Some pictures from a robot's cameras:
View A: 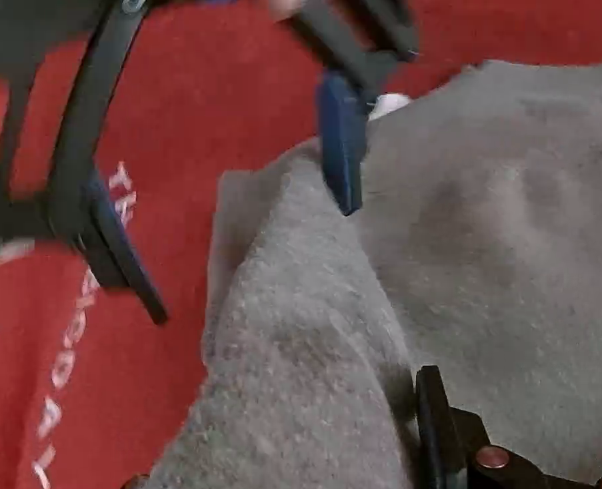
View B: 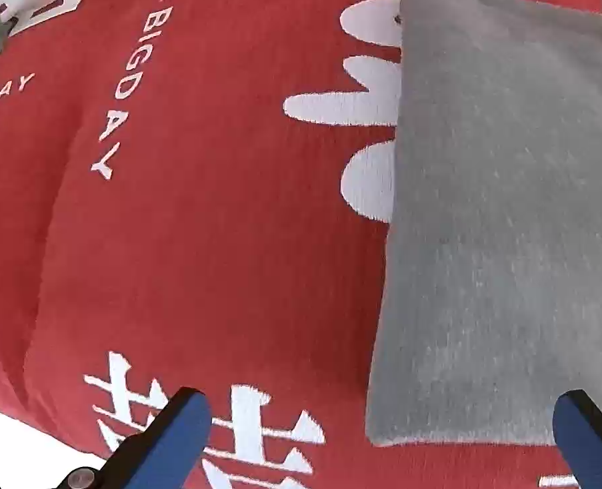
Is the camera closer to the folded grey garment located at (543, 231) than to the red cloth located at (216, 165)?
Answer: yes
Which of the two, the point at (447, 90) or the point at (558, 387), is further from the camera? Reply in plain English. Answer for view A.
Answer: The point at (447, 90) sits farther back.
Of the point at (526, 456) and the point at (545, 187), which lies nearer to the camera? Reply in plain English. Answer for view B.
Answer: The nearer one is the point at (545, 187).
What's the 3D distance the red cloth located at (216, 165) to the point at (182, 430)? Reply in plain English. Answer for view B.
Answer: Around 8.2in.
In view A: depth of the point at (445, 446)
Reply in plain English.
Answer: Estimated at 3.1in.
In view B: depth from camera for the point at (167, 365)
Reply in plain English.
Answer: About 10.3in.
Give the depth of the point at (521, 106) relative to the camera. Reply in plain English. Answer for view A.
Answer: Close to 8.2in.
